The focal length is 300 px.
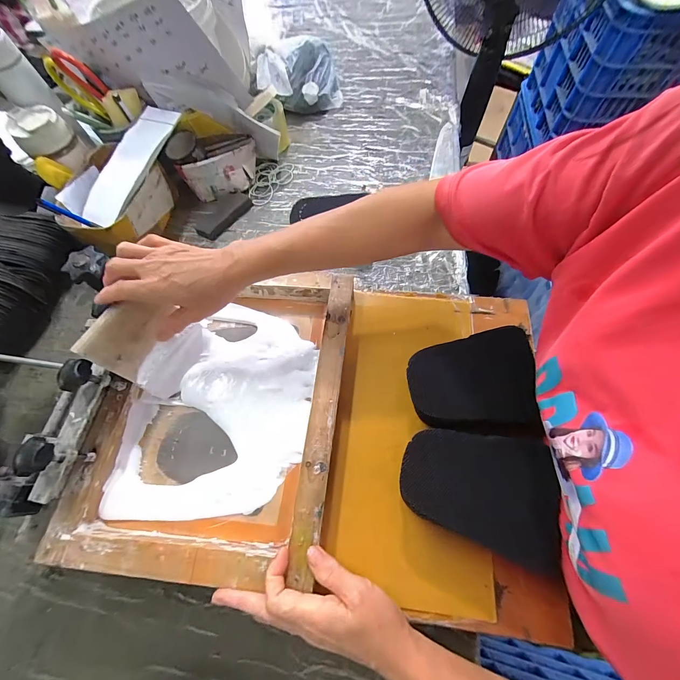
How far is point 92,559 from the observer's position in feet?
0.939

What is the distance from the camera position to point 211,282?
296mm

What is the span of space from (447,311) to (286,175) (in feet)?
1.419

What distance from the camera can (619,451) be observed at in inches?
7.23

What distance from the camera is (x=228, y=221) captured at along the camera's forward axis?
55.2 centimetres

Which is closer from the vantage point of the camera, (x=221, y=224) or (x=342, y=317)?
(x=342, y=317)

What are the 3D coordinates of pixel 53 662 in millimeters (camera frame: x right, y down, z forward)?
(-304, 342, 319)

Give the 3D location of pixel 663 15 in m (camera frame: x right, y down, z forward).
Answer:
(0.580, -0.582, 0.540)

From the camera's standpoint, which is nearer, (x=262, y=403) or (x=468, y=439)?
(x=468, y=439)

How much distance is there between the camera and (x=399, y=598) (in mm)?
288

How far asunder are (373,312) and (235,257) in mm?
198

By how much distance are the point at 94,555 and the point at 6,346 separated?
0.378 metres

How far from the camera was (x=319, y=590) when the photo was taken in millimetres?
264

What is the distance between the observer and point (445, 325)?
1.328ft

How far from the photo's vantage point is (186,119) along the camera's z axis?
0.541 metres

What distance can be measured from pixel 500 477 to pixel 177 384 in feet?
1.231

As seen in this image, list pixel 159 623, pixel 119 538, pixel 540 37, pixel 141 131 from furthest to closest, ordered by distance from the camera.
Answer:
pixel 540 37
pixel 141 131
pixel 159 623
pixel 119 538

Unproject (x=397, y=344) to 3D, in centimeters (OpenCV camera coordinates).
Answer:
(7.5, 0.5, 39.4)

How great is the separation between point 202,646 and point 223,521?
0.133 metres

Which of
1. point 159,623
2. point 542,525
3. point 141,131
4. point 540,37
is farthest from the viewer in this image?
point 540,37

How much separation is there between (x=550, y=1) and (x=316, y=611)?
1.109m

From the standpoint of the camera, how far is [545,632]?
272 millimetres

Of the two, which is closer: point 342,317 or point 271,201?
point 342,317
